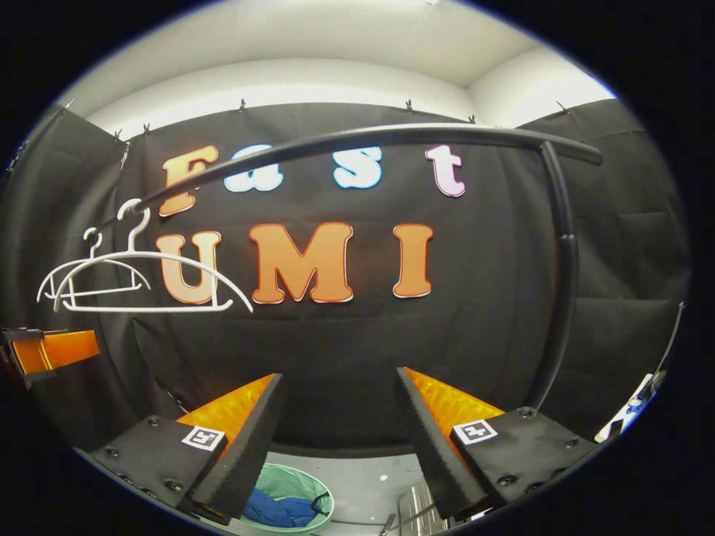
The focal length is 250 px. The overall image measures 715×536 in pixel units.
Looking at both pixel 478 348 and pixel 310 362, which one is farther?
pixel 478 348

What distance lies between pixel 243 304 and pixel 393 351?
640mm

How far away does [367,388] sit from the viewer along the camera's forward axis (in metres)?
0.923

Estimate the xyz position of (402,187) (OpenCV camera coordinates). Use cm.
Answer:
(18.4, -36.2, 88.7)

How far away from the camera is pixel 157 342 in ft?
2.511

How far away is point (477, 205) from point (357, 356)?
90.7 centimetres

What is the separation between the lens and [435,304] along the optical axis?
94.5cm

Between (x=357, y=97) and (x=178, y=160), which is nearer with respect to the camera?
(x=178, y=160)

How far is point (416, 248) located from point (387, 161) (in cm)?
41.1

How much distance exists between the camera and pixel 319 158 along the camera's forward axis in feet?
2.726

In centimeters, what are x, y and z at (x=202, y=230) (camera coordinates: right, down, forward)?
(-58.5, -16.9, 76.3)

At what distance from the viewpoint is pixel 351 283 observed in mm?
877

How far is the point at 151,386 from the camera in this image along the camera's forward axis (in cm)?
69.9

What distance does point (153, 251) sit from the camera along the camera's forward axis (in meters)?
0.723

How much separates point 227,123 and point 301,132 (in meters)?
0.363

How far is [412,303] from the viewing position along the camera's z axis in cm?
92.9

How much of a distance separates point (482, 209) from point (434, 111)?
64.3cm

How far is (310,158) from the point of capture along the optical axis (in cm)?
82.6

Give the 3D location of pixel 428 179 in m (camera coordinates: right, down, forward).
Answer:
(0.304, -0.420, 0.906)

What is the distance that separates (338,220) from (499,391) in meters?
1.352
